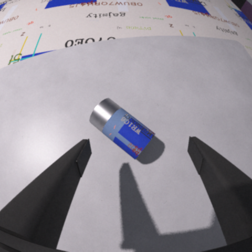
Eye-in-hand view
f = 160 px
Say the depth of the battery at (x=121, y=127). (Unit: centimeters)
Roughly 14.7 centimetres.
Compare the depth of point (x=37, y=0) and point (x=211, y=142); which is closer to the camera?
Point (x=211, y=142), I think.
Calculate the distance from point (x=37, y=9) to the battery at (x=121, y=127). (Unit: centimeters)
Just about 36.3 centimetres.
